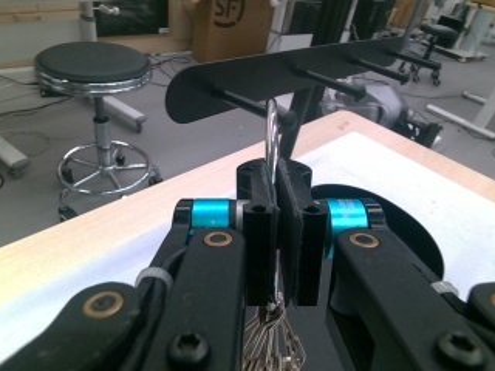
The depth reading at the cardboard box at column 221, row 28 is 227.4cm.
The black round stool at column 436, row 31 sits 290.0cm from the camera.
